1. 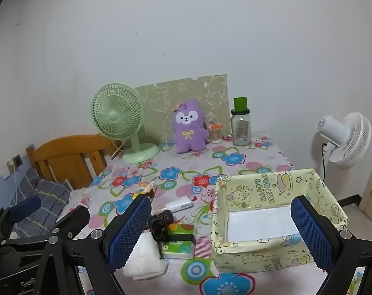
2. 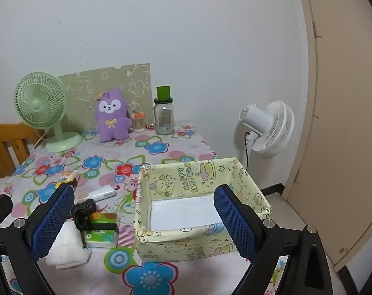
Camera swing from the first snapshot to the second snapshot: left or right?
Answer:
right
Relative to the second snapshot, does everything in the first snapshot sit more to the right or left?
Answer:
right
